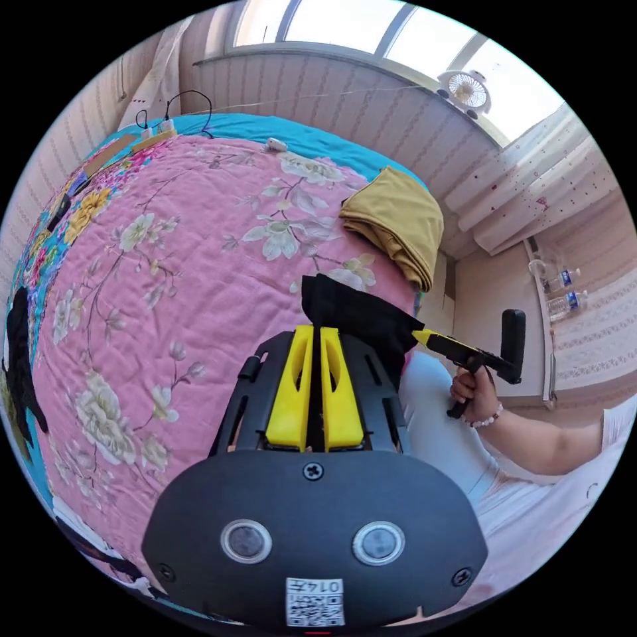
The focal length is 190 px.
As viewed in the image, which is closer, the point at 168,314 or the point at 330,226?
the point at 168,314

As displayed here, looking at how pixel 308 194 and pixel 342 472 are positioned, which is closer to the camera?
pixel 342 472

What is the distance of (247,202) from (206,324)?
0.28 meters

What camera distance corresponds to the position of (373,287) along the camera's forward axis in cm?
35.7

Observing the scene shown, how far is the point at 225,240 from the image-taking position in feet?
1.03

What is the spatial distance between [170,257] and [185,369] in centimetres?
22.0

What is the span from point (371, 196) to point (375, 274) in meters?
0.19

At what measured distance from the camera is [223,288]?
0.29 meters

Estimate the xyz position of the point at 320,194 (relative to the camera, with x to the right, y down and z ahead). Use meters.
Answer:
(-0.001, -0.321, 0.392)

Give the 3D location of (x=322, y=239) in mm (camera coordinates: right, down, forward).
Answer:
(4, -174, 358)

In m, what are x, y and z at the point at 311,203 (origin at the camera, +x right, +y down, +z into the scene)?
(-0.021, -0.281, 0.378)

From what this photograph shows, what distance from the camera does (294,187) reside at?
0.38 meters

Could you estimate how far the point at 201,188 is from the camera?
0.33 metres

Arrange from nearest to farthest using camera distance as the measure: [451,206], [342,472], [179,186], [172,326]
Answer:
[342,472] → [172,326] → [179,186] → [451,206]

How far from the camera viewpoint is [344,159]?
45.9cm

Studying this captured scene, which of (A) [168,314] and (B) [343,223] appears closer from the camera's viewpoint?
(A) [168,314]

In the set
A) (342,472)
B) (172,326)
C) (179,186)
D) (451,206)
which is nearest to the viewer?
(342,472)

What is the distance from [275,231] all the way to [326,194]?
181mm

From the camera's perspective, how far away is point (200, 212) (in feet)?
1.03

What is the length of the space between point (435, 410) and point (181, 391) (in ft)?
1.57

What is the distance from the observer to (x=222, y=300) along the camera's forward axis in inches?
11.30

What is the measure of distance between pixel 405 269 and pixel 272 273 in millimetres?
260

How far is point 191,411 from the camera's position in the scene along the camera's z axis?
0.768ft
